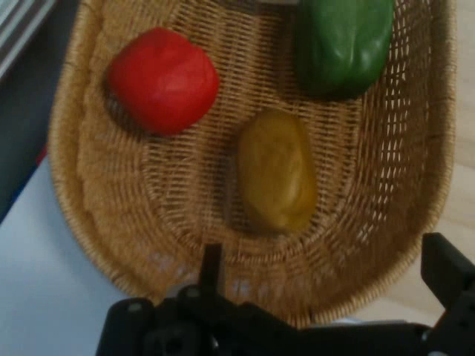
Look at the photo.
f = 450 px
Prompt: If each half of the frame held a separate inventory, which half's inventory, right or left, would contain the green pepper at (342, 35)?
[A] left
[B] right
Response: B

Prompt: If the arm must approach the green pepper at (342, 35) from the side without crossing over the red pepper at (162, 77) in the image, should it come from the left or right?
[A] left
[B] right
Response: B

